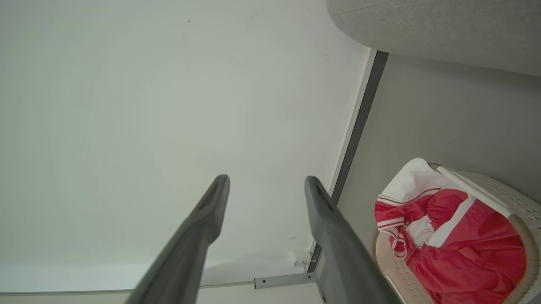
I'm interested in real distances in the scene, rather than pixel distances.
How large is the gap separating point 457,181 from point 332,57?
495 millimetres

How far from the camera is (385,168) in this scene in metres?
0.67

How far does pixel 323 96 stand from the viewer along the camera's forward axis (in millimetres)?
687

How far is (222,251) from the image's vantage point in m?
1.04

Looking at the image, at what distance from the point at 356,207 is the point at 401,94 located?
442 mm

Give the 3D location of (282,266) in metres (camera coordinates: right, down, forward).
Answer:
(0.074, 0.557, 1.184)

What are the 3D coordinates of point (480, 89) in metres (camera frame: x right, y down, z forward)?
(0.416, -0.158, 0.389)

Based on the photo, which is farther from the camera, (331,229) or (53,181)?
(53,181)

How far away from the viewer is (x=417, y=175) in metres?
0.38

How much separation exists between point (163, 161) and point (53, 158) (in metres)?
0.35

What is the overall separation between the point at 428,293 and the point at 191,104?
30.00 inches

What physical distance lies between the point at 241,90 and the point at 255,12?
20.3 cm

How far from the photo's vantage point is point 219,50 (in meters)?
0.57

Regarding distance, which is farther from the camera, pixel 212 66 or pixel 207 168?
pixel 207 168

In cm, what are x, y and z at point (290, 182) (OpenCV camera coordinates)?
(8.5, 5.5, 86.3)

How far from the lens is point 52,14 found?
46.5cm

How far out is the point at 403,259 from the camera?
491 mm

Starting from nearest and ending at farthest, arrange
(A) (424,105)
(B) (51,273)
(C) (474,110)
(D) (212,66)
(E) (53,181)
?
(C) (474,110) < (A) (424,105) < (D) (212,66) < (E) (53,181) < (B) (51,273)

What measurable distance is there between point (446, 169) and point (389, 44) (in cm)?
21.1

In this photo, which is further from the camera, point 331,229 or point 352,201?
point 352,201

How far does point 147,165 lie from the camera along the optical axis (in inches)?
28.68

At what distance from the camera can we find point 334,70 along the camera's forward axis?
64.6cm

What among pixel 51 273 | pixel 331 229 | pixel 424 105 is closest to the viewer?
pixel 331 229
